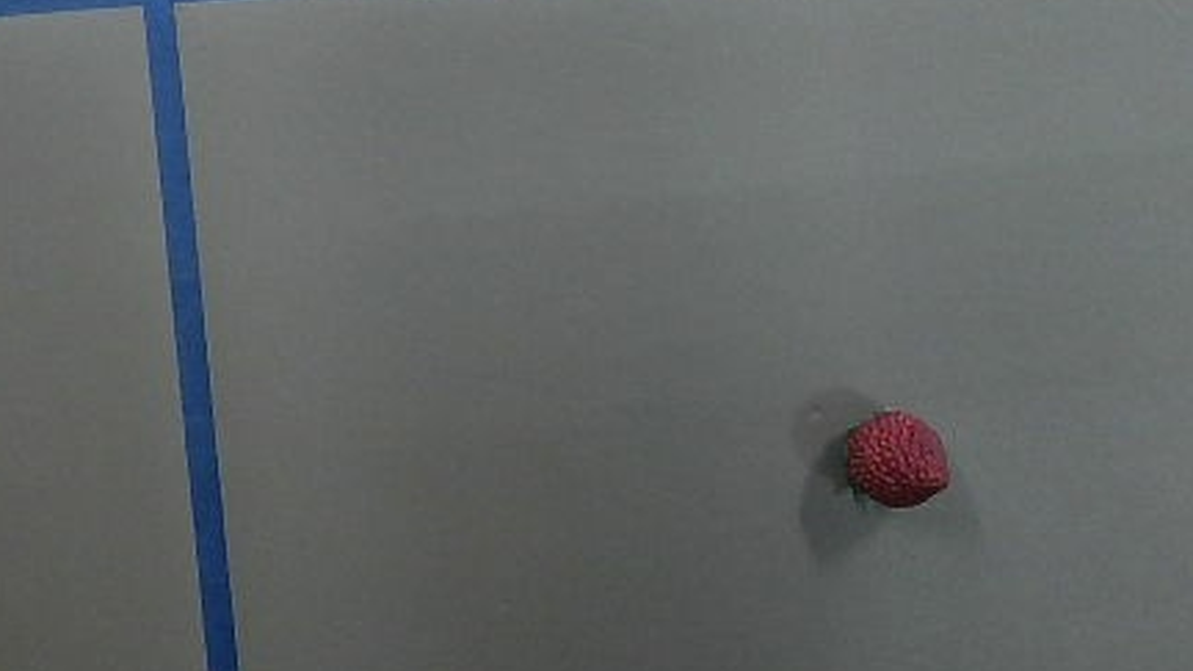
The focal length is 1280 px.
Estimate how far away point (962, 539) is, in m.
0.44
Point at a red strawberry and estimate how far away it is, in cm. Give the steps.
Position in the image: (898, 465)
Edges: (849, 458), (945, 458)
Apparent size = 945 − 849 = 96 px
Real size ≈ 2.9 cm
Depth = focal length × real size / apparent size = 1280 × 2.9 / 96 = 38.7 cm
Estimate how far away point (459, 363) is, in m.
0.42
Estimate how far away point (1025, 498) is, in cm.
44.1
